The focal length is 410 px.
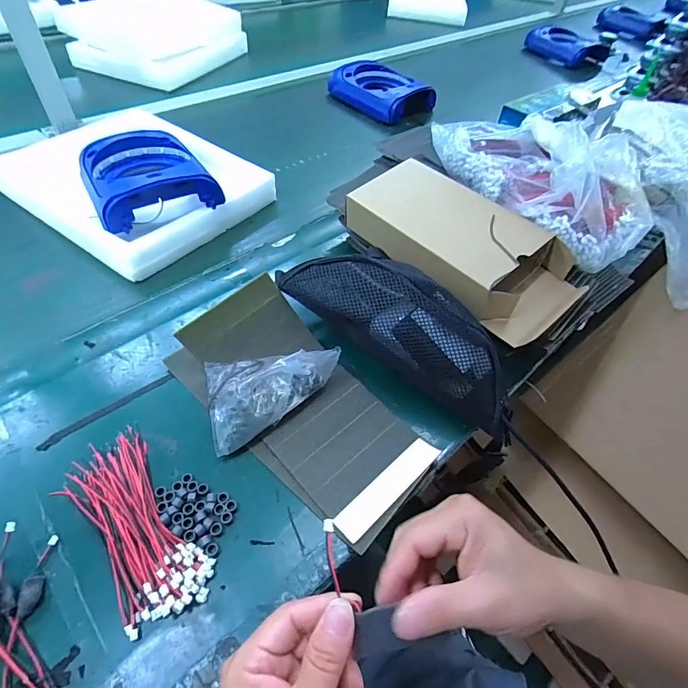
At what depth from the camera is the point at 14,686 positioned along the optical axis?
0.284 meters

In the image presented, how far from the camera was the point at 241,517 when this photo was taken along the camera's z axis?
0.365 m

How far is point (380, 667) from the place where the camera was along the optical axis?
1.278 ft

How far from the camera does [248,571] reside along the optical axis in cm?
34.1

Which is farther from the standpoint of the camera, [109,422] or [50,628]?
[109,422]

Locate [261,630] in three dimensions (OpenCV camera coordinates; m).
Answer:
(-0.048, 0.164, 0.233)

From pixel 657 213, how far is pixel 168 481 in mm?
787

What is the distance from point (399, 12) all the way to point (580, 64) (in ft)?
1.872

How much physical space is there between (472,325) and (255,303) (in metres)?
0.236

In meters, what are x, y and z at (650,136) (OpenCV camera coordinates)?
(0.467, -0.316, 0.620)

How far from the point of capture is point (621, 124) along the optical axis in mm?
650

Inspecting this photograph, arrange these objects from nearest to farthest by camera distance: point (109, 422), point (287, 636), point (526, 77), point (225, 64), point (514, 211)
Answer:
point (287, 636)
point (109, 422)
point (514, 211)
point (225, 64)
point (526, 77)

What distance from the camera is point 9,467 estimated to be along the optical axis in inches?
15.06

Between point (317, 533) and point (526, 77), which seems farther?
point (526, 77)

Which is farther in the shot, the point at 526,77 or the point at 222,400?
the point at 526,77

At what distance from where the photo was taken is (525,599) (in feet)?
0.757

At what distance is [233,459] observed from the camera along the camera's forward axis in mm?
400

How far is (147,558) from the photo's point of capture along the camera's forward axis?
0.329 meters

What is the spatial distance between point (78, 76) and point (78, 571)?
41.65 inches

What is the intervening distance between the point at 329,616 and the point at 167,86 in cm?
109.0

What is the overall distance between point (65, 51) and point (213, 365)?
3.127 feet

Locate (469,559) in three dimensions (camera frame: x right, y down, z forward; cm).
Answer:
(7.5, 12.9, 24.2)

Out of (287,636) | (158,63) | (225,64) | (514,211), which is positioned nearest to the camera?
(287,636)
